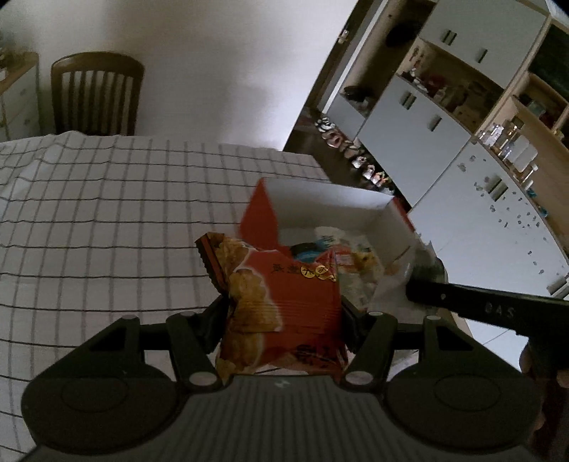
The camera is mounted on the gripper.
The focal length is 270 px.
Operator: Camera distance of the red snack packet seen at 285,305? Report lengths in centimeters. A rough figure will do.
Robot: 11 cm from the camera.
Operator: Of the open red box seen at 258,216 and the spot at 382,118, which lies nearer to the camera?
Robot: The open red box seen at 258,216 is closer.
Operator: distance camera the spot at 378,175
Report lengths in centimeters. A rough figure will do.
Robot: About 228 cm from the camera.
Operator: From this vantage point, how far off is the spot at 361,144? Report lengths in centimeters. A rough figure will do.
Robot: It's 254 cm away.
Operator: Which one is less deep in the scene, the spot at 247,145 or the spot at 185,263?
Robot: I'd say the spot at 185,263.
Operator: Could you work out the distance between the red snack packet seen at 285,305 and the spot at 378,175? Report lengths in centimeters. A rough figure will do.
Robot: It comes to 242 cm.
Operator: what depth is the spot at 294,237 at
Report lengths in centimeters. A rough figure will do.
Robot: Somewhere near 46 cm.
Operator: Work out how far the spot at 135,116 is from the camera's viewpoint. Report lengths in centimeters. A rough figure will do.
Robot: Roughly 85 cm from the viewpoint.
